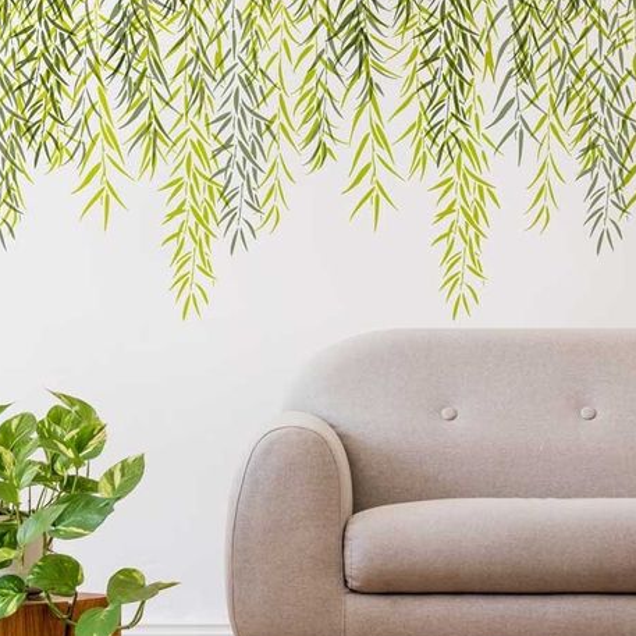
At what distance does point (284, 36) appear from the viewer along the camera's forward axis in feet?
14.5

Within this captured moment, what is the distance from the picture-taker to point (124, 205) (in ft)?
14.4

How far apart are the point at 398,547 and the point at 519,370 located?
0.80m

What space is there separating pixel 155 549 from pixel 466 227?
123 centimetres

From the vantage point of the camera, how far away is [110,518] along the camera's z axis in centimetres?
438

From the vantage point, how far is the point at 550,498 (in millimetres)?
3348

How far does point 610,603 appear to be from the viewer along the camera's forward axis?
2.95 meters

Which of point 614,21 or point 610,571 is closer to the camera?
point 610,571

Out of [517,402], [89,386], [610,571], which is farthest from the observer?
[89,386]

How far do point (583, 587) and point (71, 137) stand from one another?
2.09 meters

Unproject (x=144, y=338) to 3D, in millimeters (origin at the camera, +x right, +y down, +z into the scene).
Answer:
(-475, 57, 4402)

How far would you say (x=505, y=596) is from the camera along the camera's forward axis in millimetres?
2959

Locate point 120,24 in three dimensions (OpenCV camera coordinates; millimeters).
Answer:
(-538, -799, 4373)

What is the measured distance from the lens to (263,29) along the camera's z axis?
14.5 feet

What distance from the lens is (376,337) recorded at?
366cm

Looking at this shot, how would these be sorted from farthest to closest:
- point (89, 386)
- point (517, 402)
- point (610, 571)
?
point (89, 386), point (517, 402), point (610, 571)

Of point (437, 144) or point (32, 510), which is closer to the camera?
point (32, 510)

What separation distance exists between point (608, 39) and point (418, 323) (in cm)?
96

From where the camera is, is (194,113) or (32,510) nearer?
(32,510)

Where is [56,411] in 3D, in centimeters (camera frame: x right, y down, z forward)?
(-48, 17, 296)

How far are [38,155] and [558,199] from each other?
144 centimetres

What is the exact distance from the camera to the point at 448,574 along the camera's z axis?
2.93 meters

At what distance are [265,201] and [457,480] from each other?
1.24 meters
